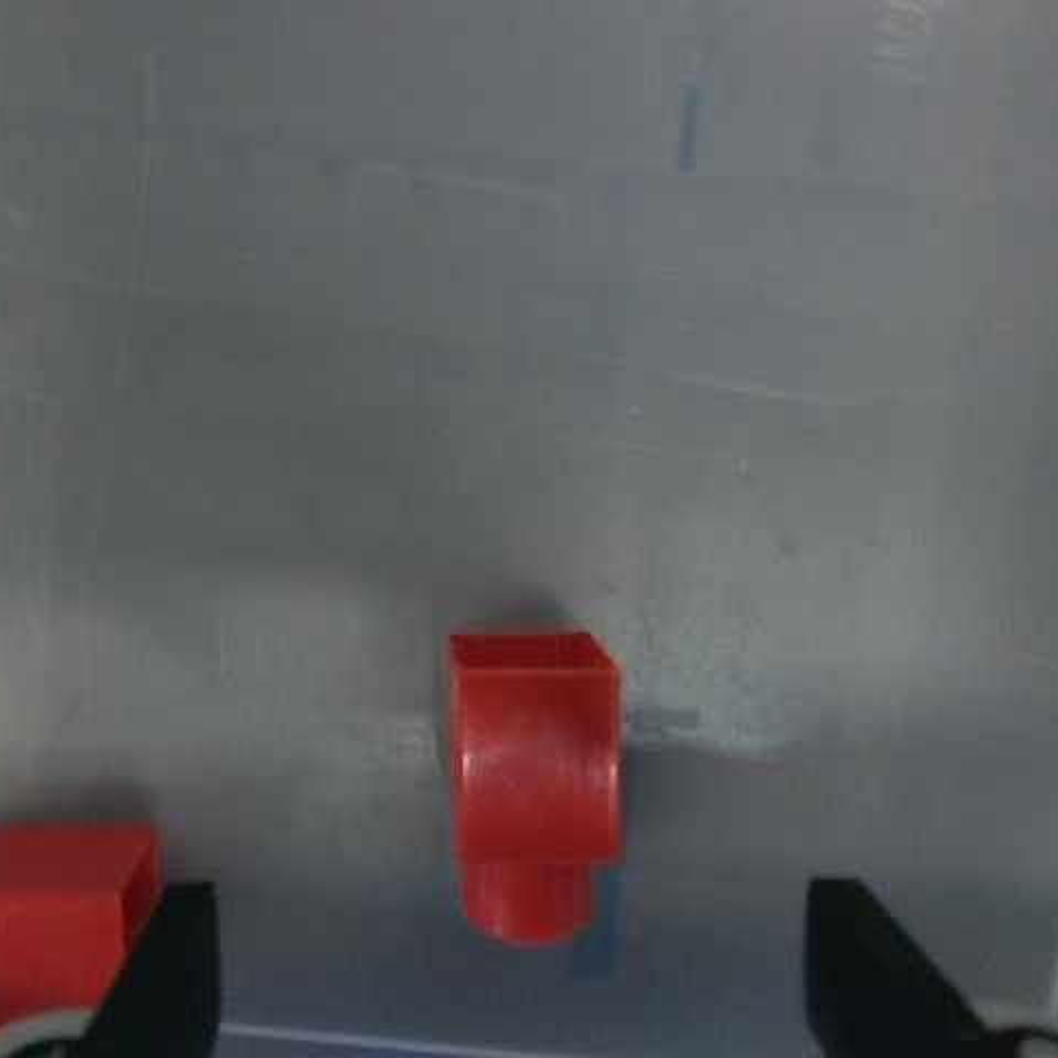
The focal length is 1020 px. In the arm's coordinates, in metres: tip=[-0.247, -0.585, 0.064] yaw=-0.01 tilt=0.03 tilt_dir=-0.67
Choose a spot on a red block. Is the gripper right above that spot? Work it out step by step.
Red block: at (534, 803)
Where the gripper would land: (501, 826)
Error right in the picture ≈ 0.006 m
Error up in the picture ≈ 0.004 m
Picture right, in the arm's axes = (cos(yaw), sin(yaw)) = (cos(-0.01), sin(-0.01)) = (1.000, -0.010)
Picture up, in the arm's axes = (-sin(yaw), cos(yaw)) = (0.010, 1.000)
Move = error right × picture right + error up × picture up = 0.006 × (1.000, -0.010) + 0.004 × (0.010, 1.000) = (0.006, 0.004) m
Goal = tip + move = (-0.247, -0.585) + (0.006, 0.004) = (-0.241, -0.581) m
Length of the move = √(0.006² + 0.004²) = 0.007 m
Lined up (within 0.02 m)? 0.007 < 0.02, so yes
